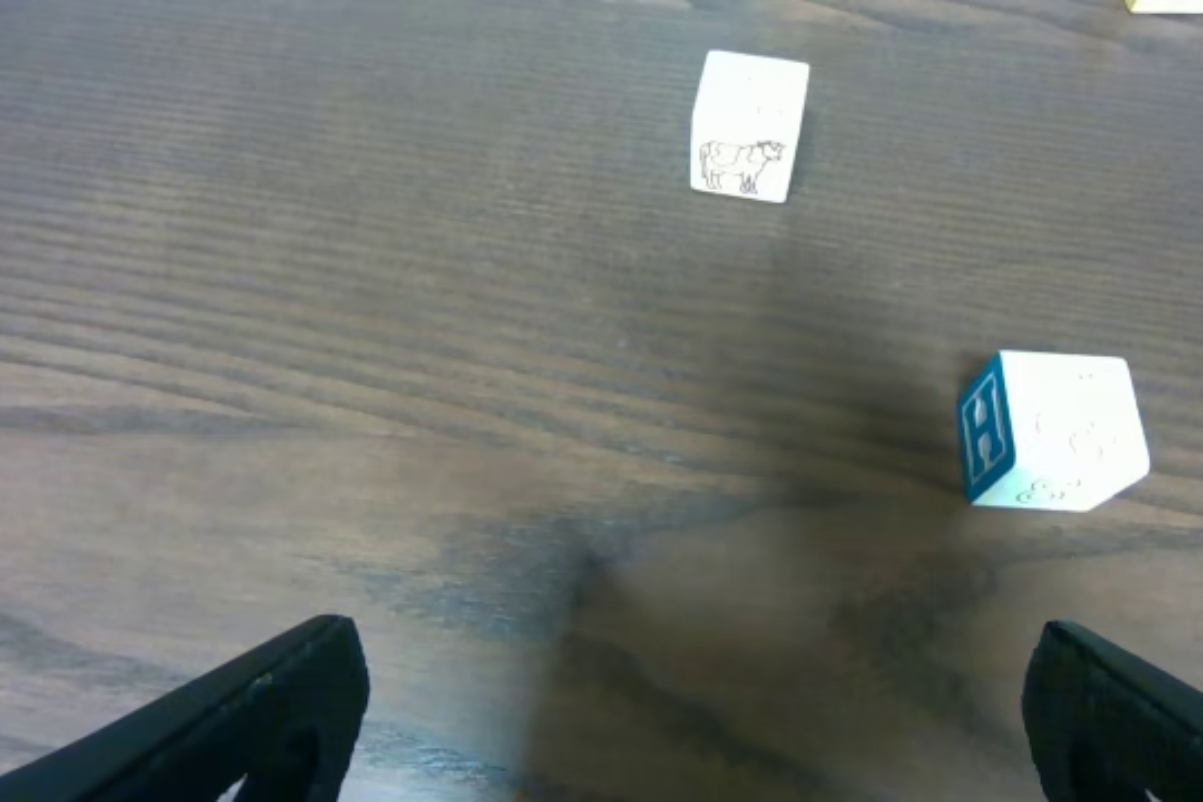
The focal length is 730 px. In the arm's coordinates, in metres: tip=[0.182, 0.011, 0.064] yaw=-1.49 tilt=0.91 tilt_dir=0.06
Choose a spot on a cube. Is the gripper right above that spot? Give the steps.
Cube: pixel (1048, 411)
Going straight down, the gripper lands at: (674, 701)
Error right in the picture ≈ 0.085 m
Error up in the picture ≈ 0.060 m
Picture right, in the arm's axes = (cos(yaw), sin(yaw)) = (cos(-1.49), sin(-1.49)) = (0.081, -0.997)
Picture up, in the arm's axes = (-sin(yaw), cos(yaw)) = (0.997, 0.081)
Move = error right × picture right + error up × picture up = 0.085 × (0.081, -0.997) + 0.060 × (0.997, 0.081) = (0.067, -0.080) m
Target = tip + move = (0.182, 0.011) + (0.067, -0.080) = (0.249, -0.069) m
Distance to move = √(0.067² + (-0.080)²) = 0.104 m
Lined up (within 0.02 m)? 0.104 ≥ 0.02, so no
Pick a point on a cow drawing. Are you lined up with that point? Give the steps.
Cow drawing: pixel (725, 159)
Going straight down, the gripper lands at: (674, 701)
Error right in the picture ≈ 0.013 m
Error up in the picture ≈ 0.147 m
Picture right, in the arm's axes = (cos(yaw), sin(yaw)) = (cos(-1.49), sin(-1.49)) = (0.081, -0.997)
Picture up, in the arm's axes = (-sin(yaw), cos(yaw)) = (0.997, 0.081)
Move = error right × picture right + error up × picture up = 0.013 × (0.081, -0.997) + 0.147 × (0.997, 0.081) = (0.148, -0.001) m
Target = tip + move = (0.182, 0.011) + (0.148, -0.001) = (0.330, 0.010) m
Distance to move = √(0.148² + (-0.001)²) = 0.148 m
Lined up (within 0.02 m)? 0.148 ≥ 0.02, so no
